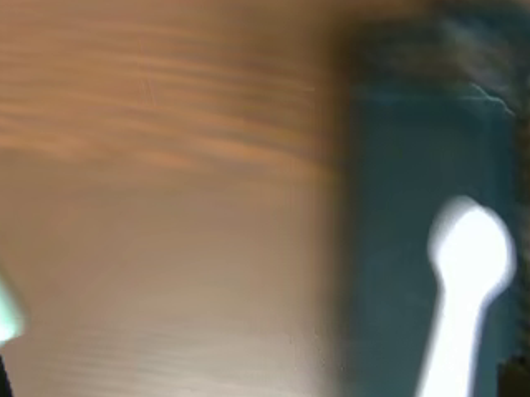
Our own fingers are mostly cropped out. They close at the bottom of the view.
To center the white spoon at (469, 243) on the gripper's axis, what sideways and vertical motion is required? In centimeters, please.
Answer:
Right 14.0cm, then down 10.6cm
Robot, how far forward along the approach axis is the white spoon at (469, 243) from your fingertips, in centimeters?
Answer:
About 21.9cm
